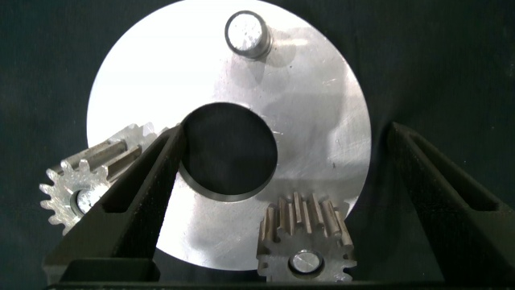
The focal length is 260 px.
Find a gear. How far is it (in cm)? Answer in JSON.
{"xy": [304, 242], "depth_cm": 10.8}
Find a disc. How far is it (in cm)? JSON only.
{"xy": [172, 71], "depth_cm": 11.3}
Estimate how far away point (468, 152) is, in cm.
12.2
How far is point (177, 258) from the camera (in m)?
0.151
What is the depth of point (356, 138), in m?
0.120
